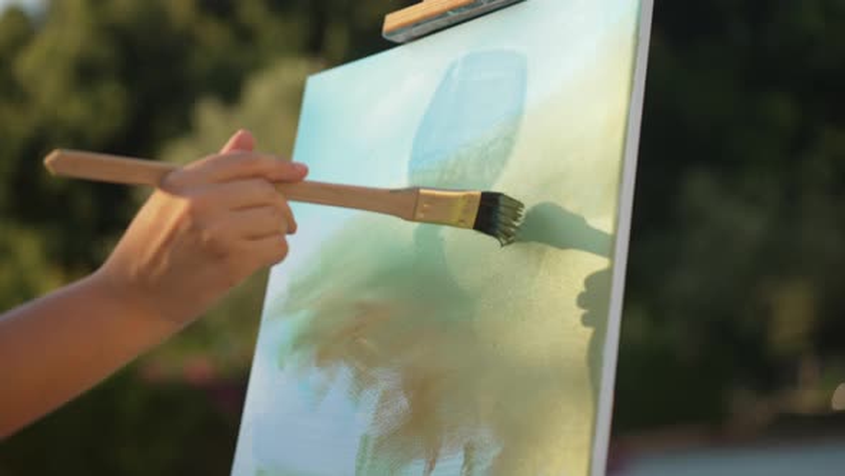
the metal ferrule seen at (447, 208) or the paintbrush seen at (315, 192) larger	the paintbrush
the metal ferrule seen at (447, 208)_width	17 millimetres
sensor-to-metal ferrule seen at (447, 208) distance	766 millimetres
